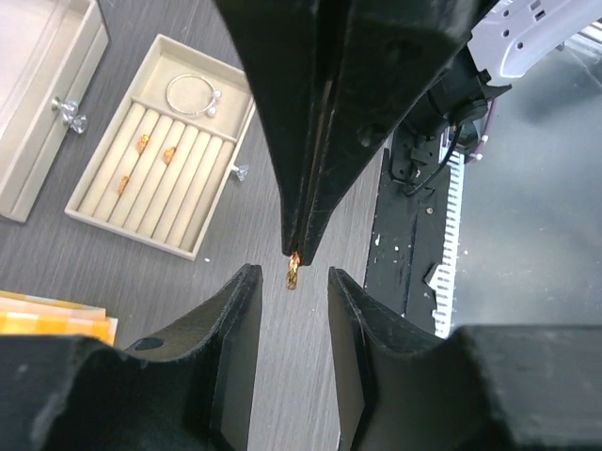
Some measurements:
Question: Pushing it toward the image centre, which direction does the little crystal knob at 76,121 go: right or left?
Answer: right

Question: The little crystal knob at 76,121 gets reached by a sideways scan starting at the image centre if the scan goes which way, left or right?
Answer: left

